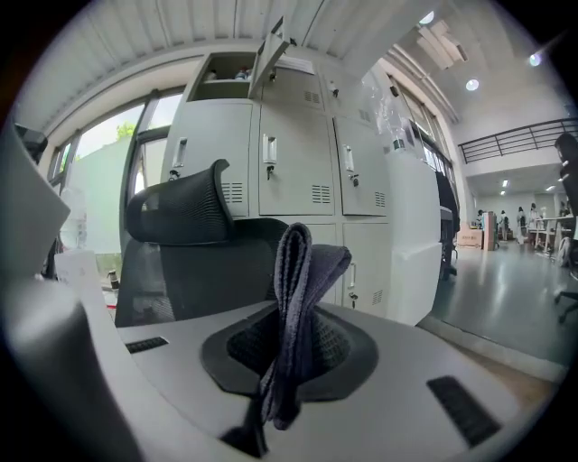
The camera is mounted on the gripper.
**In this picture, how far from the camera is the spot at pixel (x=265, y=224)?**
approx. 23.2 centimeters

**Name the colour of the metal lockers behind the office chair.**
Light grey

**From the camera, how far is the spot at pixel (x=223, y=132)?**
approx. 37.1 centimeters

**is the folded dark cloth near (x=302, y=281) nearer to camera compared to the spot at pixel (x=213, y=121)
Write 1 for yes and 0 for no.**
1

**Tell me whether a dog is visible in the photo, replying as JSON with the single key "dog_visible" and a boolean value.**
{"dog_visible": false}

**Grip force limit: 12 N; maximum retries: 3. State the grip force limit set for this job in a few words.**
12 N

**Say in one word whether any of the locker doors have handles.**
Yes

